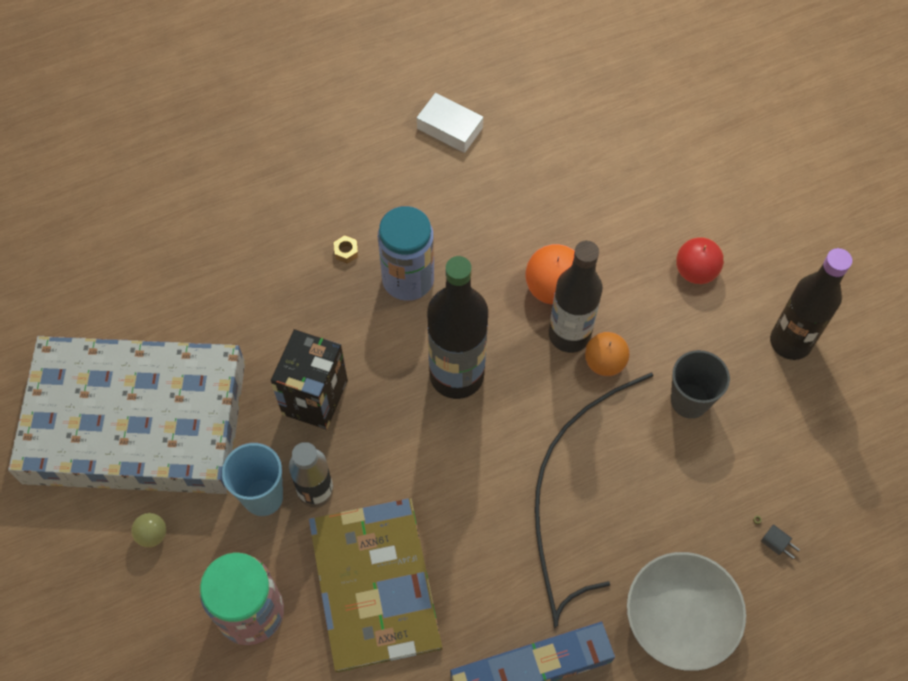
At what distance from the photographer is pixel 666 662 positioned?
1465mm

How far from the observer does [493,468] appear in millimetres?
1609

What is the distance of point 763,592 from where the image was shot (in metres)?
1.540

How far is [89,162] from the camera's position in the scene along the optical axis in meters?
1.814

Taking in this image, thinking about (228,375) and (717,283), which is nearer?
(228,375)

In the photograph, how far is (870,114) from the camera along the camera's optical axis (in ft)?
6.092

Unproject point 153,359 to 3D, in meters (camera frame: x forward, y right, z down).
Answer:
(1.614, -0.398, 0.026)

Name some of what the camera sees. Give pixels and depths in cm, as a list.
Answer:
- bottle [811,307]: 155.1 cm

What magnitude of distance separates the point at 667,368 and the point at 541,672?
0.458 metres

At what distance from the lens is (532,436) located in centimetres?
162.9

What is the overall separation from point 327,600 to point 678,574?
443mm

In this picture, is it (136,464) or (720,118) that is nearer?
(136,464)

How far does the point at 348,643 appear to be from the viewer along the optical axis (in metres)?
1.494

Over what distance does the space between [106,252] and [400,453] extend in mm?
527

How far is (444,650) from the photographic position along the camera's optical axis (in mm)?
1507

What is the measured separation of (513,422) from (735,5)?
80.8 centimetres

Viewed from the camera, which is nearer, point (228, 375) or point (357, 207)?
point (228, 375)

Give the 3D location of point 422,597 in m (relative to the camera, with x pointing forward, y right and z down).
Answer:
(1.519, -0.040, 0.321)
